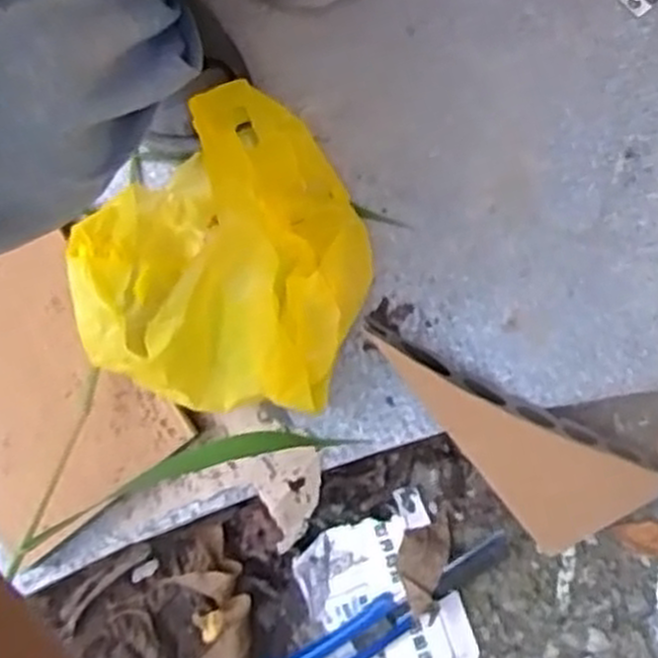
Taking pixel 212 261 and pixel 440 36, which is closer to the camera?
pixel 212 261

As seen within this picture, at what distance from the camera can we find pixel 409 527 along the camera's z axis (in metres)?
0.649

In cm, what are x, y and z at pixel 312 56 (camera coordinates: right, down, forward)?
(-1.4, -22.8, 65.0)

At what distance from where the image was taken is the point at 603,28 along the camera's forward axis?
590 millimetres

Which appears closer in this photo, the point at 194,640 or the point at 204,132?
the point at 204,132

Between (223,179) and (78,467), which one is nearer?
(223,179)

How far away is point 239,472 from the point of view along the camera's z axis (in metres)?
0.642

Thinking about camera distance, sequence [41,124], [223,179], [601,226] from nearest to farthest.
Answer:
[41,124] < [223,179] < [601,226]

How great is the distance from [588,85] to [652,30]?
7.4 centimetres

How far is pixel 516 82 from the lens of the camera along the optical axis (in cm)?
61.2

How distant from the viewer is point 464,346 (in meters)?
0.609

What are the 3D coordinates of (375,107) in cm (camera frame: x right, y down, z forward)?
(3.8, -18.2, 63.6)

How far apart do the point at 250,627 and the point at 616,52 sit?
52.7 cm

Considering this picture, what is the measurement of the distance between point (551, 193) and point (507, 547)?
0.278 metres

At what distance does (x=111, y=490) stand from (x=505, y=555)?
0.958ft

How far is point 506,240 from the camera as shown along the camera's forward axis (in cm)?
60.6

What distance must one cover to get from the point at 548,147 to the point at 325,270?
209mm

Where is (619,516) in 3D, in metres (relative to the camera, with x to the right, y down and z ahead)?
(0.226, 0.143, 0.617)

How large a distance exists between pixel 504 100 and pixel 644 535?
1.172 feet

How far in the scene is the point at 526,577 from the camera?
2.119 feet

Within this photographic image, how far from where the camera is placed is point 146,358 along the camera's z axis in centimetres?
54.6

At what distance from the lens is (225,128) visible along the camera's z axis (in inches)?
20.51

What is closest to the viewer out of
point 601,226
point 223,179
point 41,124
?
point 41,124
